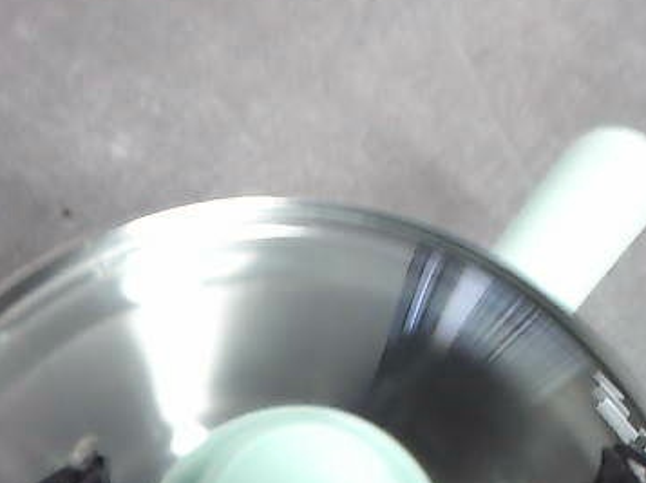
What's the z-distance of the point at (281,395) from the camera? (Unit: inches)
about 7.9 inches
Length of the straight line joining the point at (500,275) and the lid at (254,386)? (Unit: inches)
about 2.6 inches
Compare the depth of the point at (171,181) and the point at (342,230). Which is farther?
the point at (171,181)
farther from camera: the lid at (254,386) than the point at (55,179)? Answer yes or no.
no
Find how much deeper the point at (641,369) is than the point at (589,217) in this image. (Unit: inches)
about 4.2 inches
